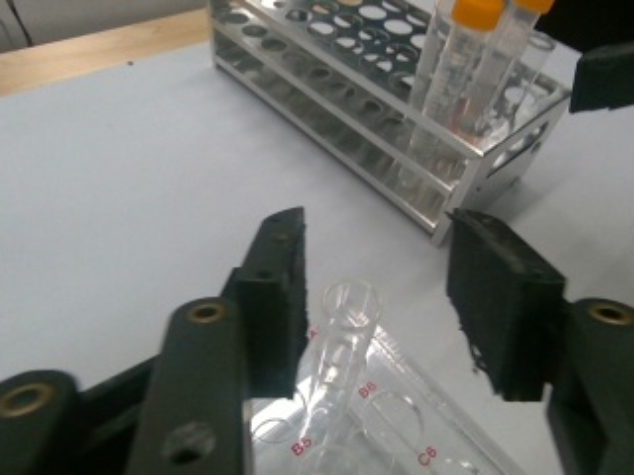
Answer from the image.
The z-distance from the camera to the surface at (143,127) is 31 centimetres.
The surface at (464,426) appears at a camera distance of 12 centimetres.
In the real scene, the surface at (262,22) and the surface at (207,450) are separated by 31 centimetres, point to point.
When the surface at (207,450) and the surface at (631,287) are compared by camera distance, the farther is the surface at (631,287).
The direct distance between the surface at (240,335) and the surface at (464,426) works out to 8 centimetres.
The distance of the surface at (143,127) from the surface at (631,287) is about 33 centimetres.
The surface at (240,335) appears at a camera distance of 7 centimetres.
